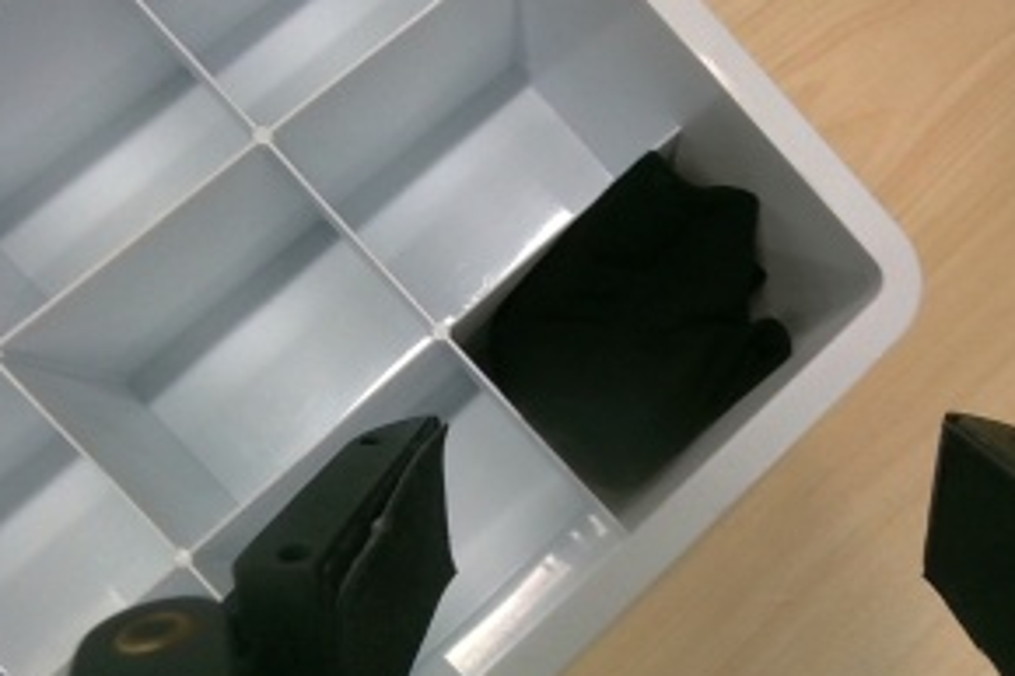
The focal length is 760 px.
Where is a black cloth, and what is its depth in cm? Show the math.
Position in the image: (635, 348)
Opposite edges: (539, 431), (757, 213)
Span in the image = sqrt((757 - 539)**2 + (431 - 213)**2) = 308 px
Real span ~ 7.7 cm
Depth = focal length * real span / span in the image = 760 * 7.7 / 308 = 19.0 cm
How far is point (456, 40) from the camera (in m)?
0.193
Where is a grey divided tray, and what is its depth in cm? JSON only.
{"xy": [225, 197], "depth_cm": 17.3}
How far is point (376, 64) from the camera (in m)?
0.176
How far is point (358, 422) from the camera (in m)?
0.175
